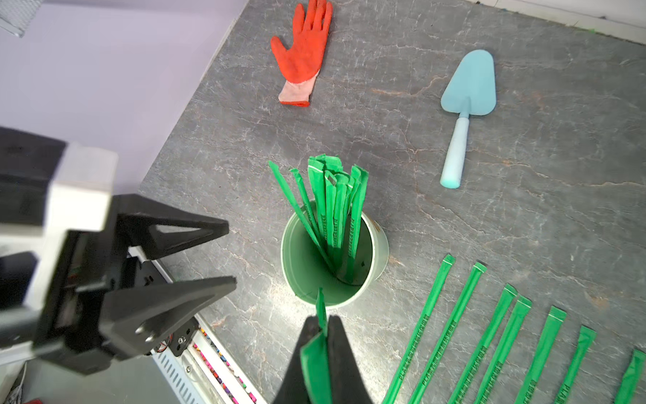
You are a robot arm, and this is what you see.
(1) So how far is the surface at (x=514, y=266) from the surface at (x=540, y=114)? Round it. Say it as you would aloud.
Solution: Twenty centimetres.
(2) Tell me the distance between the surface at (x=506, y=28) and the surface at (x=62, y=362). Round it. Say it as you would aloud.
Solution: Sixty centimetres.
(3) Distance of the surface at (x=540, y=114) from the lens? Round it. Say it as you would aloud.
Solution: Thirty-four centimetres.
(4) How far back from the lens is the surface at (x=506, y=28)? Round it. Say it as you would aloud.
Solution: Thirty-eight centimetres.
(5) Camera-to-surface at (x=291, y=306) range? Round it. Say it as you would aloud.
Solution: Forty-two centimetres.
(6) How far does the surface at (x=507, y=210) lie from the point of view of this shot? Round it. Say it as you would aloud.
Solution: Thirty-four centimetres.
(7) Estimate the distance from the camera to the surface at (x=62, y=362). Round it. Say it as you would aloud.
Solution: Fourteen centimetres.
